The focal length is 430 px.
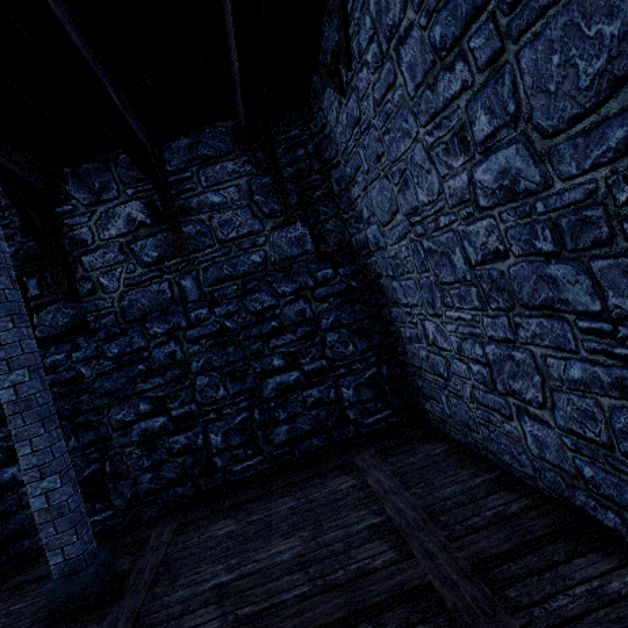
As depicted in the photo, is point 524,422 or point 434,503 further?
point 434,503

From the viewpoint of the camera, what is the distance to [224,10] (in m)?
4.72

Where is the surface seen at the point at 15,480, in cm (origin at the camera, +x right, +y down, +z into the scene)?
(-458, 254, 671)

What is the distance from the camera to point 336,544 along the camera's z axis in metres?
4.46

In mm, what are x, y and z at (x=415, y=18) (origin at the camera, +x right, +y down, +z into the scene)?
(854, -2506, 3589)

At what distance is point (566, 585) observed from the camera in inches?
120

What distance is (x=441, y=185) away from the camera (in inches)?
162

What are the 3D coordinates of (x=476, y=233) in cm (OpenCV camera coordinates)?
(142, -72, 380)

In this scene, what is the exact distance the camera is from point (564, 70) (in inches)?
92.9

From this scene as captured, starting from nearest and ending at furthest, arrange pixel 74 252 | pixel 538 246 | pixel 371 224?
pixel 538 246, pixel 371 224, pixel 74 252

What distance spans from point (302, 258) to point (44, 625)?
5.83 meters

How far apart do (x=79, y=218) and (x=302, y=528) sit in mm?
6012

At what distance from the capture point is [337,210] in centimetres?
765

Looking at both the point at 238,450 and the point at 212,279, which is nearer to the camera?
the point at 238,450

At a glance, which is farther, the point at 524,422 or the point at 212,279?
the point at 212,279

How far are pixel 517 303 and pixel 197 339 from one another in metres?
5.00

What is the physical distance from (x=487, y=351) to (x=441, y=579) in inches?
80.2

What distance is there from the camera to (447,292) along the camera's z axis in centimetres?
478

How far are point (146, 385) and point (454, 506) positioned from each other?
484 cm

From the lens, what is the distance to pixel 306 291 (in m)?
7.36

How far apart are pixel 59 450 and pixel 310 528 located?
2.98 m

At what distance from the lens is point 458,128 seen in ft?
11.6

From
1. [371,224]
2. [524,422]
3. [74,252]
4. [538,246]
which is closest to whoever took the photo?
[538,246]
